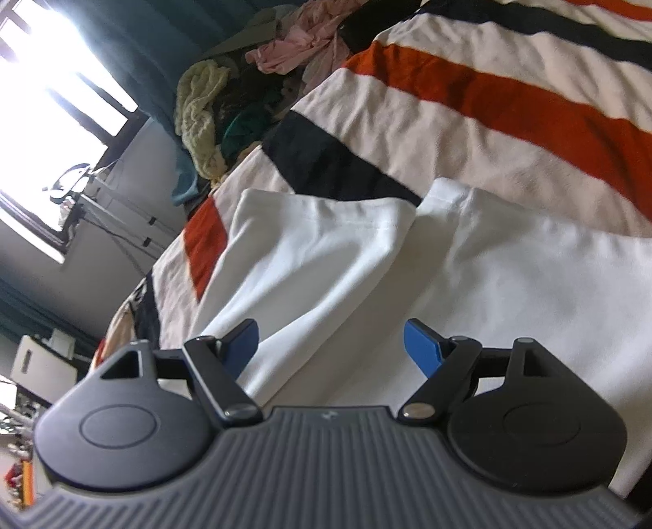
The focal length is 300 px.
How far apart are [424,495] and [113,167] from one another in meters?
1.70

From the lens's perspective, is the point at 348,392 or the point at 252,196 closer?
the point at 348,392

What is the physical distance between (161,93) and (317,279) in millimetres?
1349

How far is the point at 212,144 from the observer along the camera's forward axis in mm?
1015

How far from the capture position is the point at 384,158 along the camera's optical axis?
312 millimetres

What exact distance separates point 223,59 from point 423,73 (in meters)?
1.08

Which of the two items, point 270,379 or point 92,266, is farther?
point 92,266

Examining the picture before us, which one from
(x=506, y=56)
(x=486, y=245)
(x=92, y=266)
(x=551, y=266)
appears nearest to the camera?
(x=551, y=266)

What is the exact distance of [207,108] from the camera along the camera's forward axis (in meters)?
1.00

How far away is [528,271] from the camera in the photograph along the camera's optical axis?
164mm

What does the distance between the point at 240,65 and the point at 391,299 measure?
1204 mm

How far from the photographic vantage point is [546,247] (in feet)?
0.53

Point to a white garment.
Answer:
(448, 268)

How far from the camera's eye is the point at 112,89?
3.583 ft

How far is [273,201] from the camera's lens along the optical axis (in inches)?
13.15

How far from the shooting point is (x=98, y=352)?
0.51m

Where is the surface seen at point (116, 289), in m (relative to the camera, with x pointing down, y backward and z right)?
(0.211, -1.436, -1.255)

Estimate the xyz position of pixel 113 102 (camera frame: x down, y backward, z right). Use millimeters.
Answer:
(-789, -1130, -1143)
